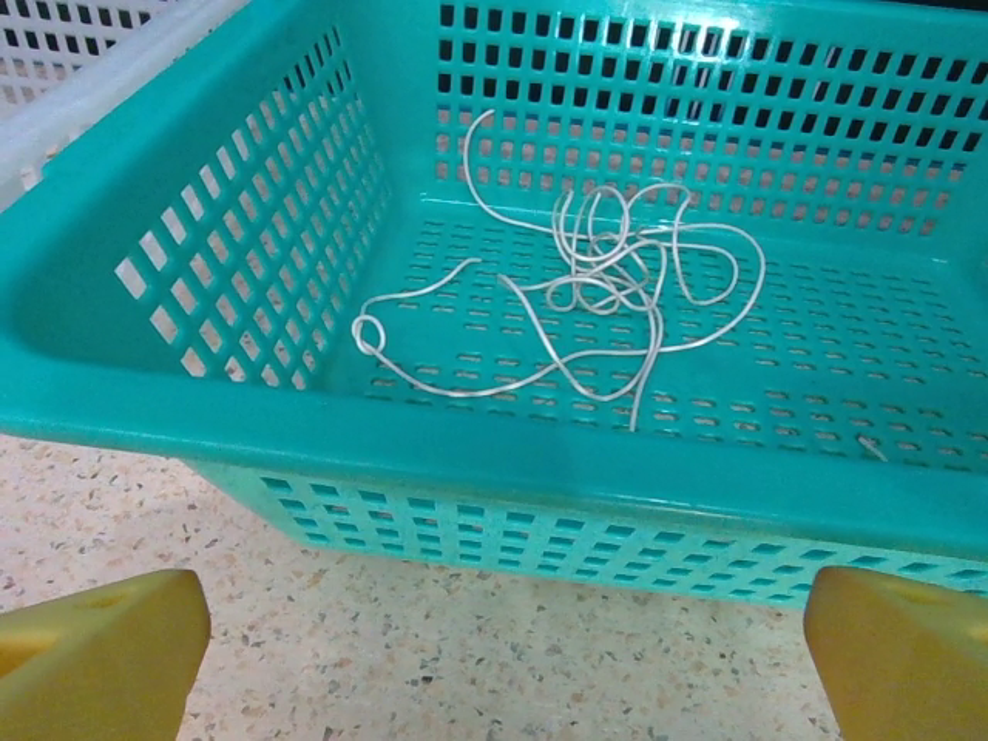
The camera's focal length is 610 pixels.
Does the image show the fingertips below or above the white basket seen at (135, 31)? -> Below.
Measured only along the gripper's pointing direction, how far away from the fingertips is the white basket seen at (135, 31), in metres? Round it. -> ~0.14 metres.
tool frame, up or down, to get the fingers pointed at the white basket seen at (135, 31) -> Up.
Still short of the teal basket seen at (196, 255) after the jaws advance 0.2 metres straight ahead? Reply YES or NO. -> NO.
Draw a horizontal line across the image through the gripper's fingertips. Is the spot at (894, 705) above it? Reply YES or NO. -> NO.
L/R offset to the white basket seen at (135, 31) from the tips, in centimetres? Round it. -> Left by 11 centimetres.
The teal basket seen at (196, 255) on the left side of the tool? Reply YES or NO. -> YES.
